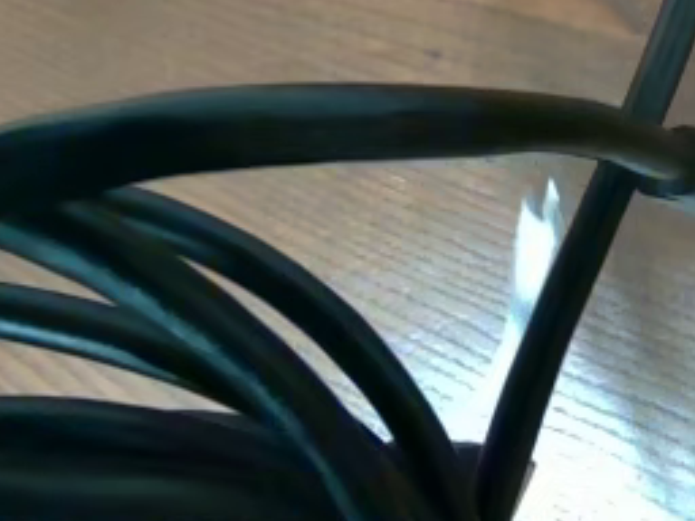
distance from the surface at column 682, row 511 to the surface at column 403, row 459 is roughly 0.146 m
The actual distance between the surface at column 419, row 237 and the surface at column 39, row 77 is close to 0.164 m.
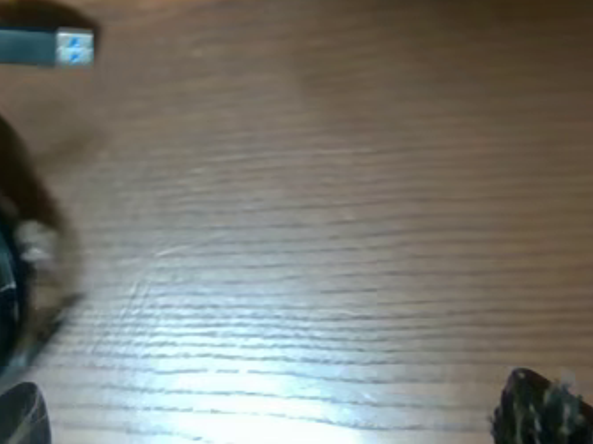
distance from the surface at column 477, row 107 to the surface at column 52, row 9 is roughly 0.158 m
The actual distance between the surface at column 570, row 308 and the surface at column 331, row 69 is close to 0.125 m.
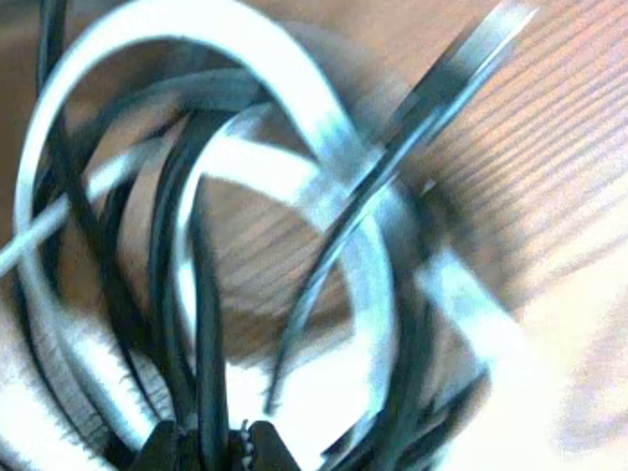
distance from the surface at column 546, row 387 to the surface at column 150, row 288 is roughly 0.151 m
The actual distance between the surface at column 44, row 79 and the surface at column 594, row 209 is close to 0.195 m.
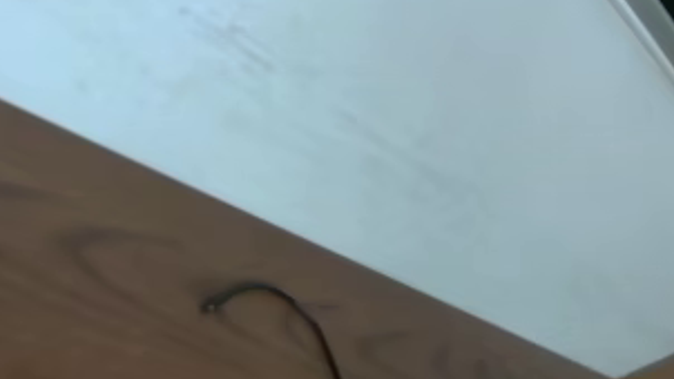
distance from the surface at column 614, row 23 to the surface at column 1, row 219 is roughly 0.470 m
The actual distance between the surface at column 25, row 282 and the surface at column 226, row 232 is close to 0.203 m.
